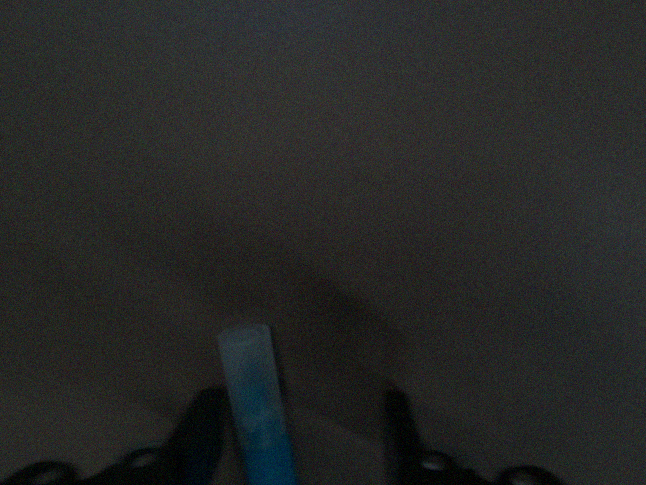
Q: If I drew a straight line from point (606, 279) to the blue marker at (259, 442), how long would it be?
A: 11.4 centimetres
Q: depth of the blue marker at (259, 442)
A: 15.0 centimetres
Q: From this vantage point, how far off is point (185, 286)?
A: 15.2 centimetres
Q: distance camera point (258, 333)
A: 14.9 centimetres
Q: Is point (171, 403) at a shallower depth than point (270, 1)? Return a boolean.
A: false
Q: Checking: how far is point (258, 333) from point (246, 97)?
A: 6.8 centimetres
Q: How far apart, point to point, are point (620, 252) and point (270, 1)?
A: 12.1 centimetres
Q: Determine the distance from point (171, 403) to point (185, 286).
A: 4.1 centimetres
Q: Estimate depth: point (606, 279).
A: 14.2 centimetres
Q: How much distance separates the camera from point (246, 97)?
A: 13.7 centimetres
